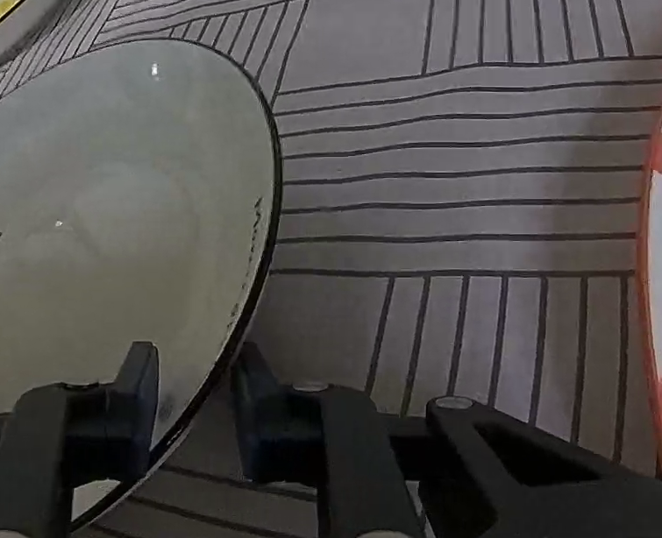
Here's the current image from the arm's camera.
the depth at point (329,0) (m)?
The depth is 0.242 metres.
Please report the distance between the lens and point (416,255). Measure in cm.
Close to 16.4 centimetres.
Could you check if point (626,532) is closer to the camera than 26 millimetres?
no
